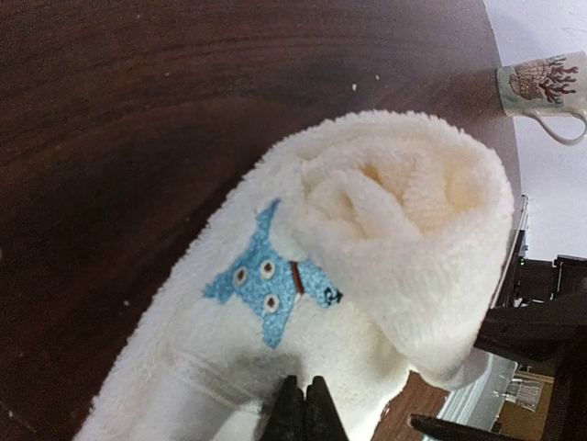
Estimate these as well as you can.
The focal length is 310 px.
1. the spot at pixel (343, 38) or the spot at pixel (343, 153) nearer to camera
the spot at pixel (343, 153)
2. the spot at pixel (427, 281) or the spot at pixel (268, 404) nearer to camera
the spot at pixel (427, 281)
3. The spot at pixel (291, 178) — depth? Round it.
8 cm
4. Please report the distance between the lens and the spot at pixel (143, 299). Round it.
7 cm
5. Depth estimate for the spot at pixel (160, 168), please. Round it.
7 cm
